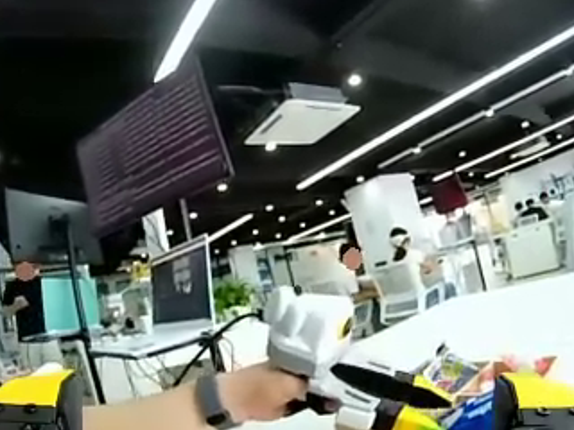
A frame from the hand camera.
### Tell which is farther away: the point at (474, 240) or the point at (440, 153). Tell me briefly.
The point at (440, 153) is further.

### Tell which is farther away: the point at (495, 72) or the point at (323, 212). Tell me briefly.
The point at (323, 212) is further.

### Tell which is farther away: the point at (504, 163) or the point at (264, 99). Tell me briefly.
The point at (504, 163) is further.

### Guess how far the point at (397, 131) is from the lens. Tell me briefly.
Looks like 478 centimetres.

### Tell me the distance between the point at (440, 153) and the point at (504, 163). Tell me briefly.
Approximately 112 centimetres.

